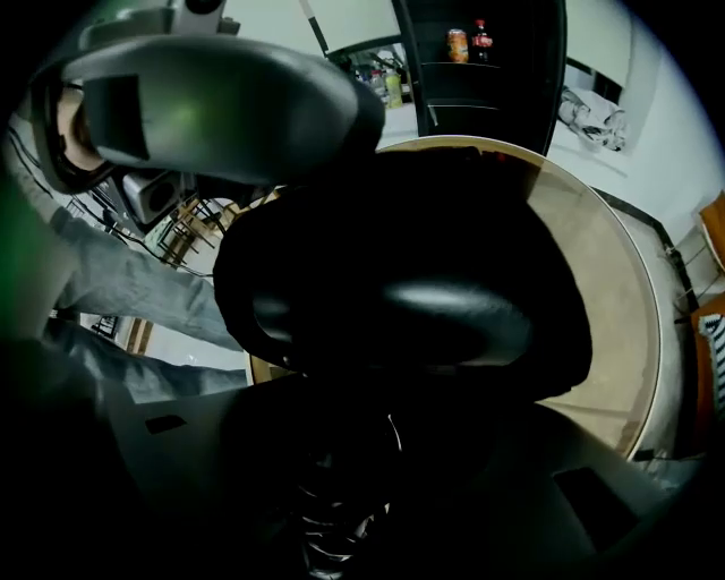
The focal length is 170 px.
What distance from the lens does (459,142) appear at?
0.865 feet
